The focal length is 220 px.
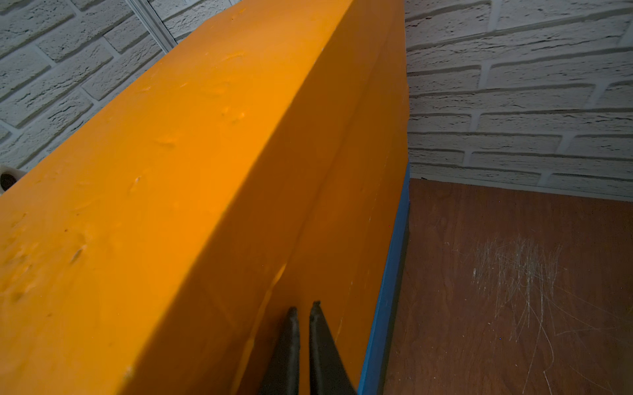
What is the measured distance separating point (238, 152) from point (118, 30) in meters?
0.778

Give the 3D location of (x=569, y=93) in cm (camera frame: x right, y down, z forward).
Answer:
(41.4, -14.8, 35.0)

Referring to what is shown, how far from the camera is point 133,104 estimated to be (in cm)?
14.9

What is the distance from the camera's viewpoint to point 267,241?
0.078m

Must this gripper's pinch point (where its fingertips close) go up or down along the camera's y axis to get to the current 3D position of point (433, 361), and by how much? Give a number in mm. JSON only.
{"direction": "down", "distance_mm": 216}

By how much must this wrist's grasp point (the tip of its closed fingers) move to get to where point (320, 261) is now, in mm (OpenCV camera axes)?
(6, -19, 17)

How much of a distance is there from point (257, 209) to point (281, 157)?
0.067 feet

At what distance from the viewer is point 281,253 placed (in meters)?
0.085

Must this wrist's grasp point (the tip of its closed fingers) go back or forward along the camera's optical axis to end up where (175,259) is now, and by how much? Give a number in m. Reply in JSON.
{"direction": "back", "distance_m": 0.036}

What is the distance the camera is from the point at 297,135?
8.8 cm

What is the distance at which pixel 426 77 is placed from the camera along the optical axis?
1.433ft

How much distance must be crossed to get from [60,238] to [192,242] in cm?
6.9

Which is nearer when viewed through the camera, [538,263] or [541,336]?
[541,336]

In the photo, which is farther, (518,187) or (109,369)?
(518,187)

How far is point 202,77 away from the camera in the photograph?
0.436ft

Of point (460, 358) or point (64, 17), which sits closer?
point (460, 358)

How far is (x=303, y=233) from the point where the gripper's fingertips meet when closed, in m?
0.035

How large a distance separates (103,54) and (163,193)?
741 millimetres

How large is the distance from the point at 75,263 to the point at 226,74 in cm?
10.1

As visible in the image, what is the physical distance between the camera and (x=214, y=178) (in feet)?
0.241

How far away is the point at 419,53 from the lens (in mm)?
409

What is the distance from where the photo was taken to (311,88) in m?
0.093

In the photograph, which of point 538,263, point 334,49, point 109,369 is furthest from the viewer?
point 538,263

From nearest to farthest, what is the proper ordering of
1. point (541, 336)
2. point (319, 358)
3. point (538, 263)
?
point (319, 358) < point (541, 336) < point (538, 263)

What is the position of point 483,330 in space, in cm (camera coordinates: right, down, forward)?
(30.0, 21.7, 37.6)

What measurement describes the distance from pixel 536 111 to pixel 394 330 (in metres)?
0.448

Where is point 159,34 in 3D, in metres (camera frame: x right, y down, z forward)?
(-0.422, -0.428, 0.635)
